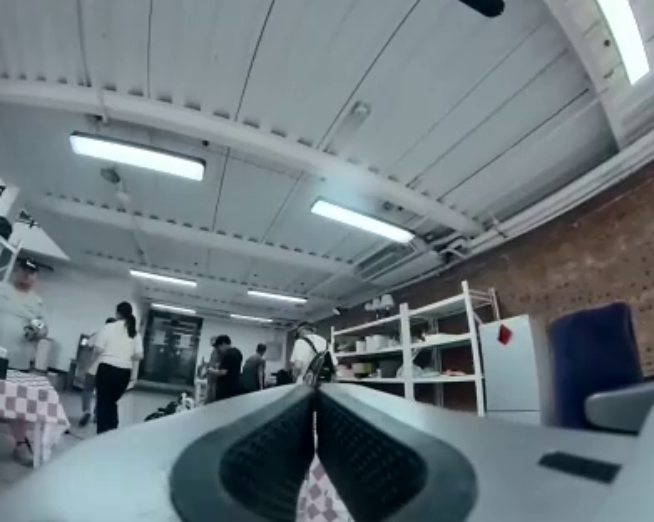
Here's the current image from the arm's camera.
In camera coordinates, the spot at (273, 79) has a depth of 1.51 meters.
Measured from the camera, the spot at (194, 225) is 3.24 meters away.
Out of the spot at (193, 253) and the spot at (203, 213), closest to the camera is the spot at (203, 213).
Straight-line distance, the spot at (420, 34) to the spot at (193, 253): 4.18 meters.
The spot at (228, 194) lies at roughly 2.69 meters from the camera.
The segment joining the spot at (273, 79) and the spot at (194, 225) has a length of 2.41 meters.
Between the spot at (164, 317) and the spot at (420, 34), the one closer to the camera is the spot at (420, 34).
